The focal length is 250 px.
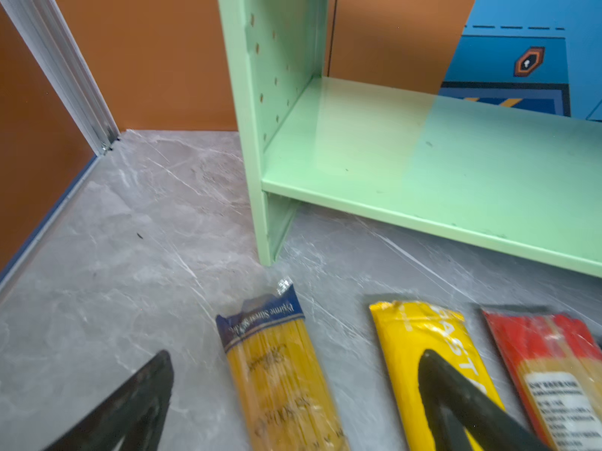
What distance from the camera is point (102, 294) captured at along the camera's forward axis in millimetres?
261

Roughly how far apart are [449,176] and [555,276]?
8.72 inches

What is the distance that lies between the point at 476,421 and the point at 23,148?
1.726ft

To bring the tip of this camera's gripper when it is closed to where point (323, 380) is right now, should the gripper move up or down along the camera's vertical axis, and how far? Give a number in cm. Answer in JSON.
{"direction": "down", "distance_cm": 6.7}

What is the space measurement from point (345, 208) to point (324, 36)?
211mm

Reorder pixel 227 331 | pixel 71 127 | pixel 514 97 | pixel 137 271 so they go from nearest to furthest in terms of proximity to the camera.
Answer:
pixel 227 331, pixel 137 271, pixel 71 127, pixel 514 97

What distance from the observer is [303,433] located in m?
0.176

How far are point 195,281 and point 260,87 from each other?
19.8 cm

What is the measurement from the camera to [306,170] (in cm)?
19.9

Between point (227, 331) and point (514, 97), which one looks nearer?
point (227, 331)

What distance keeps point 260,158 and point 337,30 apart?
0.326 m

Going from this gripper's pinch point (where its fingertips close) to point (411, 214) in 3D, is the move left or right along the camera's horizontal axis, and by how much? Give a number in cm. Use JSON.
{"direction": "right", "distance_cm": 7.8}

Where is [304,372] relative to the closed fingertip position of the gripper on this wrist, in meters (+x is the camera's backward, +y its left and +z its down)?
(-0.106, -0.005, 0.059)

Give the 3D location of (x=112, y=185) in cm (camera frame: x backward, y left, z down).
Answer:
(-36.0, 27.3, -5.4)

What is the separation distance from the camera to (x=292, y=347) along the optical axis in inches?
8.28

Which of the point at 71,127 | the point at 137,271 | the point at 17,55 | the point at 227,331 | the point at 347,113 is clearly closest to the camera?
the point at 227,331

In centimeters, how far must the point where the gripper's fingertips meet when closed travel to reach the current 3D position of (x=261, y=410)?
12.2

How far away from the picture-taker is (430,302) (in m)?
0.271

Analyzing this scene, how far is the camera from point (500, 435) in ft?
0.204

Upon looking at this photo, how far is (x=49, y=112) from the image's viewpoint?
37.4 cm

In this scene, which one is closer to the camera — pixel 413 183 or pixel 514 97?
pixel 413 183

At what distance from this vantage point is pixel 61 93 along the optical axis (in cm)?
38.7

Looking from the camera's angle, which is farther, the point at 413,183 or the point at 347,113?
the point at 347,113

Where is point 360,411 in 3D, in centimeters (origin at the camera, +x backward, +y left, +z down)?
(-21.3, -4.9, 14.4)

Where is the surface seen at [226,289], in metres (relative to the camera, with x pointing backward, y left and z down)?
(-0.271, 0.080, 0.064)

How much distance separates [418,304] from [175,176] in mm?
358

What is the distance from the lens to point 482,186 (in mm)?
193
